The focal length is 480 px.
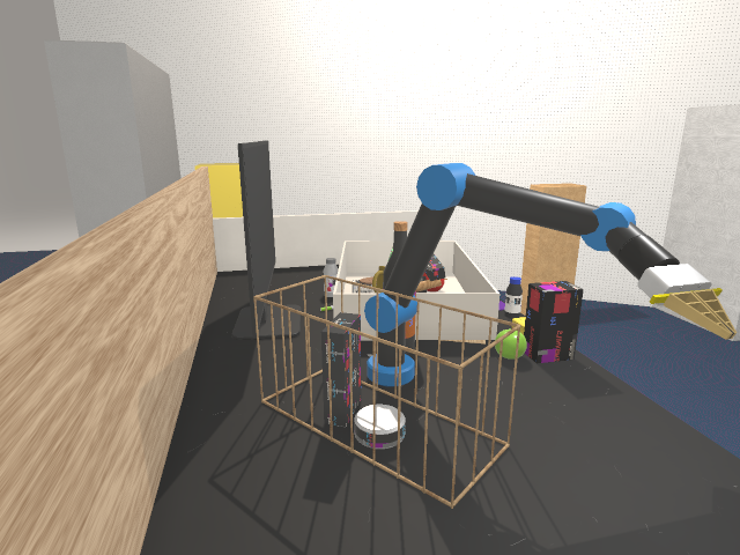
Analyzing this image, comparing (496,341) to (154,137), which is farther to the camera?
(154,137)

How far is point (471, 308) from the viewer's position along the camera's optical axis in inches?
45.41

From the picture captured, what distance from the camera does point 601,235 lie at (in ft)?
2.659

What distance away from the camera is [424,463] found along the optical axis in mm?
659

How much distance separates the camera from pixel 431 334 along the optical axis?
1173 mm

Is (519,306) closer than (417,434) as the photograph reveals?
No

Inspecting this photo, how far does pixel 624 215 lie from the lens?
2.600 feet

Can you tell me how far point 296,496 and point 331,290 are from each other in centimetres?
85.8

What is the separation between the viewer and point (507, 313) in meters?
1.322

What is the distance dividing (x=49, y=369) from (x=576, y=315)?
38.07 inches

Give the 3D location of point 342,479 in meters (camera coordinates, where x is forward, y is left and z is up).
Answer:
(0.701, 0.040, -0.296)

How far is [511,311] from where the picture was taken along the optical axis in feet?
4.300

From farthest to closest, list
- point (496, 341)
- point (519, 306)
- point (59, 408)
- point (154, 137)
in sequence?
point (154, 137) → point (519, 306) → point (496, 341) → point (59, 408)

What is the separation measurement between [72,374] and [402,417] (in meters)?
0.512

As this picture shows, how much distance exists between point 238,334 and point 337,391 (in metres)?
0.466

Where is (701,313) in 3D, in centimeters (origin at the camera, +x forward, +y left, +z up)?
(65.5, -45.5, -5.0)

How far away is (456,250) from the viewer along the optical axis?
5.496 ft
